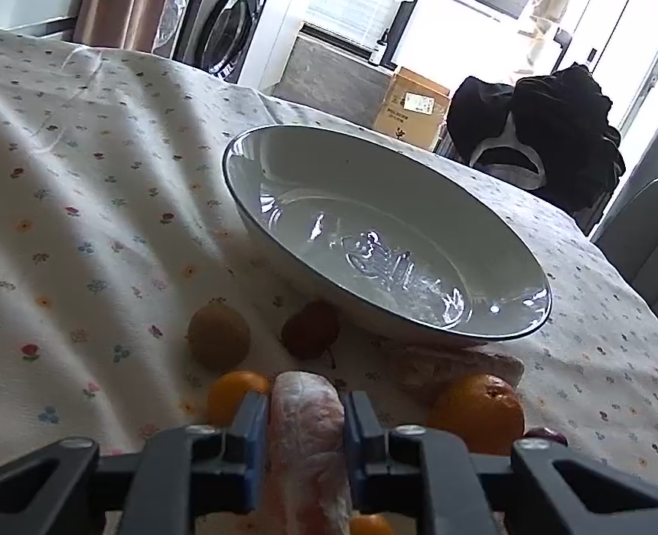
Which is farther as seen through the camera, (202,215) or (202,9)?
(202,9)

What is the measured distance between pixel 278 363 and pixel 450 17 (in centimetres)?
270.8

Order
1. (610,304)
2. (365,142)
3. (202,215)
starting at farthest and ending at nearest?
(610,304) → (365,142) → (202,215)

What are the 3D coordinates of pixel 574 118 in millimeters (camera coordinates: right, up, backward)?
(564, 340, -1185)

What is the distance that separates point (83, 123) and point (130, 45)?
98.2cm

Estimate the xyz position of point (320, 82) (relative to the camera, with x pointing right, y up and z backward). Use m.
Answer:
(-0.040, 0.930, -2.759)

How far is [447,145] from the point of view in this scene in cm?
132.7

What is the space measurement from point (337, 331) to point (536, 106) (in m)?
1.14

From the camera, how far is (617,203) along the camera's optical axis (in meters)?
1.28

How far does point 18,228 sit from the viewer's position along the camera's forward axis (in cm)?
23.7

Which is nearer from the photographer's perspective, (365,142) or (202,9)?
(365,142)

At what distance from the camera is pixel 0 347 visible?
18.4 centimetres

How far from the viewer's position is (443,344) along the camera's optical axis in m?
0.25

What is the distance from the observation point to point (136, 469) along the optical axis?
87mm

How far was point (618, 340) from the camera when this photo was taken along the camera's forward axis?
39.4cm

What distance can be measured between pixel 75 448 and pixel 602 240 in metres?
1.25

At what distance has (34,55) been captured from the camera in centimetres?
41.8

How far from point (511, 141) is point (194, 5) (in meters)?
0.98

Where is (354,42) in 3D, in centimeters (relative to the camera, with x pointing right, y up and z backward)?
(13.6, 114.1, -273.4)

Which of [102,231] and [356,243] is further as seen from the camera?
[356,243]

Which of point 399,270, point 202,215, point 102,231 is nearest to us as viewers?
point 102,231

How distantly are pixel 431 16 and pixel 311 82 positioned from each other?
27.21 inches

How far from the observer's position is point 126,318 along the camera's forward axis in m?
0.22
